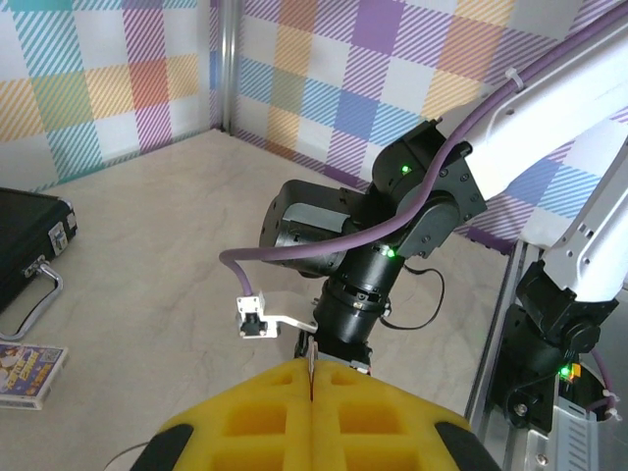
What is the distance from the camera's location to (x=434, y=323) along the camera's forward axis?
1.767 ft

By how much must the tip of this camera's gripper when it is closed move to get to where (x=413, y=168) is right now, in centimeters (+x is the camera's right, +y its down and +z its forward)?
(7.7, -8.6, 19.3)

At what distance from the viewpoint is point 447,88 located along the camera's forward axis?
706 millimetres

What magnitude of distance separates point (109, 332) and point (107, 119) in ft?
1.504

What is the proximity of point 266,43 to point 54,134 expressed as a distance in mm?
473

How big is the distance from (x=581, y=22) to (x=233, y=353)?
68.6cm

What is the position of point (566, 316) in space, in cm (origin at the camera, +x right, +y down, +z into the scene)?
(27.5, 8.5, 40.6)

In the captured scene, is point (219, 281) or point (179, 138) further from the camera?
point (179, 138)

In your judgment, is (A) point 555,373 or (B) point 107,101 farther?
(B) point 107,101

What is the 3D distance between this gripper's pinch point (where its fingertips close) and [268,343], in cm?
39.1

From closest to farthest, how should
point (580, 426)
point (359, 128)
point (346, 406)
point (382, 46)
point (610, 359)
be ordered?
point (346, 406)
point (580, 426)
point (610, 359)
point (382, 46)
point (359, 128)

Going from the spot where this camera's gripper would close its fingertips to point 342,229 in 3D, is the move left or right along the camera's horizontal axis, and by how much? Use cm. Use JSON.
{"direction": "right", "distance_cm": 2.6}

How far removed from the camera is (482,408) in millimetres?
442

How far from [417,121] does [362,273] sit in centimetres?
54.5

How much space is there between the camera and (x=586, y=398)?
0.478 metres

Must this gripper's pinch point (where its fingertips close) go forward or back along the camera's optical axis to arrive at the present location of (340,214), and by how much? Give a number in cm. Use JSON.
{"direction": "forward", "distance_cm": 20.0}

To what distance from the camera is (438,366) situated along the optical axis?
1.573 feet

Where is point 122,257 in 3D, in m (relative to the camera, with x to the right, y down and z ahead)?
(-0.264, 0.029, 0.543)

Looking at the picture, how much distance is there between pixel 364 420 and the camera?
73mm

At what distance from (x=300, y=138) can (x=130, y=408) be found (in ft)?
2.291

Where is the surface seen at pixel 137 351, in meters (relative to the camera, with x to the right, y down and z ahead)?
(-0.192, 0.129, 0.430)

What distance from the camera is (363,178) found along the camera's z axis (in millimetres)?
885

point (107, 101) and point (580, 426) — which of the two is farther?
point (107, 101)

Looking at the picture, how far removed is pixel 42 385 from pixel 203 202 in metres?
0.383

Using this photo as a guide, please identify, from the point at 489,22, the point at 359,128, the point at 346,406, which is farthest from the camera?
the point at 359,128

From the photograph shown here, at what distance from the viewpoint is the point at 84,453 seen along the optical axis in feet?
1.121

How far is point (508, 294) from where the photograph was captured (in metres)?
0.613
